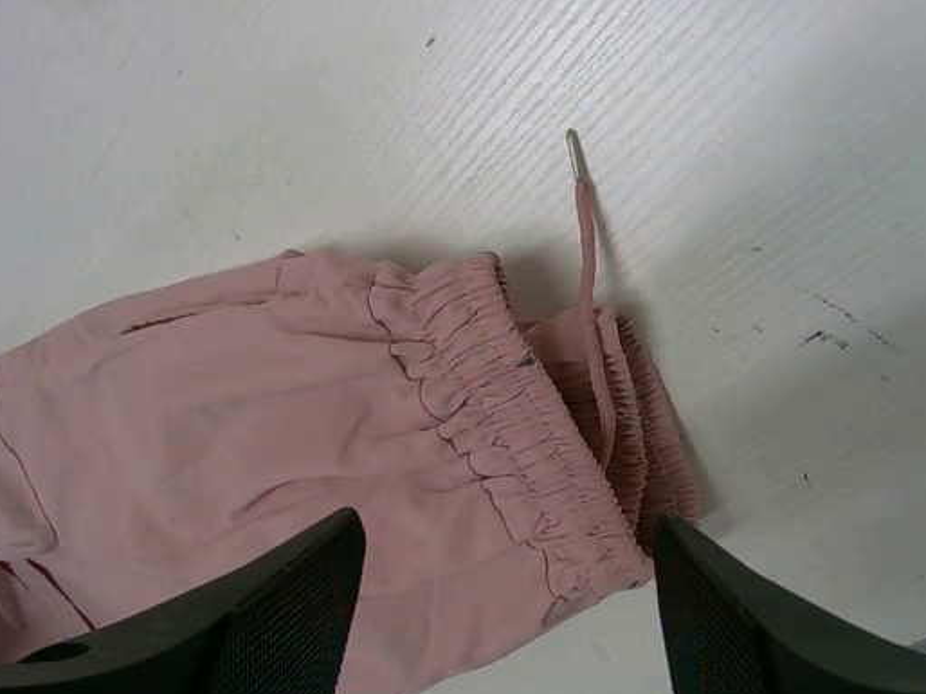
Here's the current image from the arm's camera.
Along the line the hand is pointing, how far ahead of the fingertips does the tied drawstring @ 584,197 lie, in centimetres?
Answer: 14.9
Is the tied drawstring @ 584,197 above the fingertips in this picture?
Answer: yes
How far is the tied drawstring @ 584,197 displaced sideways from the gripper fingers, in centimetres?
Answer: 2.3 right
